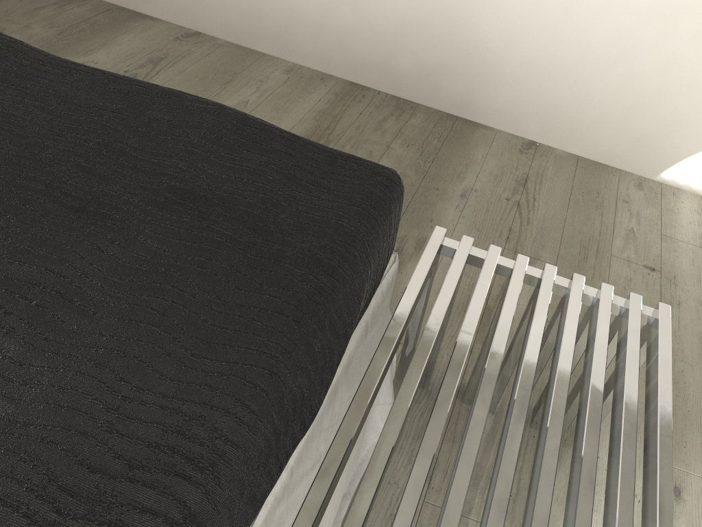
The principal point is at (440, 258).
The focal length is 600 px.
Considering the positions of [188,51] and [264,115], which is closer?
[264,115]

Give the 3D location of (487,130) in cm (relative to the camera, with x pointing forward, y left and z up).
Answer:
(291, -23, 62)

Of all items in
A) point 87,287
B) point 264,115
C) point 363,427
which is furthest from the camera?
point 264,115

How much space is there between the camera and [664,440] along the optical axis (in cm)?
113

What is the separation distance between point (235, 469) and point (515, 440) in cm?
51

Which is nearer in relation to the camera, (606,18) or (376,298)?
(376,298)

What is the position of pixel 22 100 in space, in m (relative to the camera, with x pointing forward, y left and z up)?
(1.12, 0.78, 0.29)

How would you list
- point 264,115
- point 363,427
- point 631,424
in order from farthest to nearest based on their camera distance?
point 264,115 > point 363,427 > point 631,424

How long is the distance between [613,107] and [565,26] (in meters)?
0.43

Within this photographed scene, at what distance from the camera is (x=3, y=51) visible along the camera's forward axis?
1.21 metres

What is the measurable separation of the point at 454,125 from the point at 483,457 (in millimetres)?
1722

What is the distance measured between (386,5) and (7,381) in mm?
2382

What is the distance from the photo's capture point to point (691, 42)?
2459 millimetres

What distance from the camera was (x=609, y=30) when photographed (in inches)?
99.0

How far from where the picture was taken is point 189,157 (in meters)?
1.09

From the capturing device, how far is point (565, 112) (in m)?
2.80

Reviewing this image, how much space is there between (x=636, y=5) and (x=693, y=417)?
1.62 meters

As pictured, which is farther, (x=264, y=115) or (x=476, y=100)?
(x=476, y=100)

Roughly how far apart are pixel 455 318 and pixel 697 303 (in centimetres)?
98

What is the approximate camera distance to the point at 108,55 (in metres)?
2.74

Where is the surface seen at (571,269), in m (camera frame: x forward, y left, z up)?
(2.29, -0.50, -0.04)

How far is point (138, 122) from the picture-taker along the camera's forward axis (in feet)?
3.76

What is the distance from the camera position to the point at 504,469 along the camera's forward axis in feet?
3.35
